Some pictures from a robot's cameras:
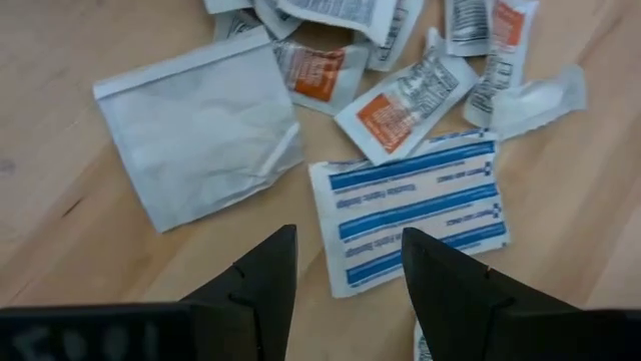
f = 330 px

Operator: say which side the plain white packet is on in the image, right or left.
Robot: left
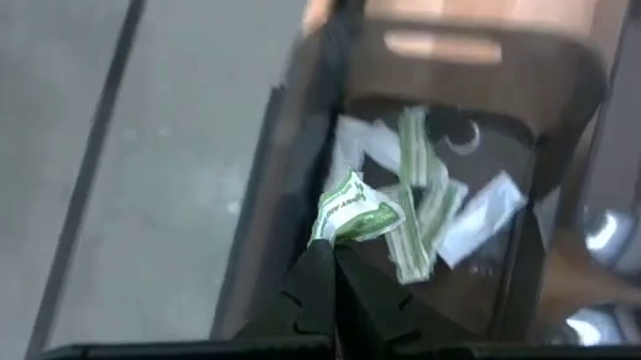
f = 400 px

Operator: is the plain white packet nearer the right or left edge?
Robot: right
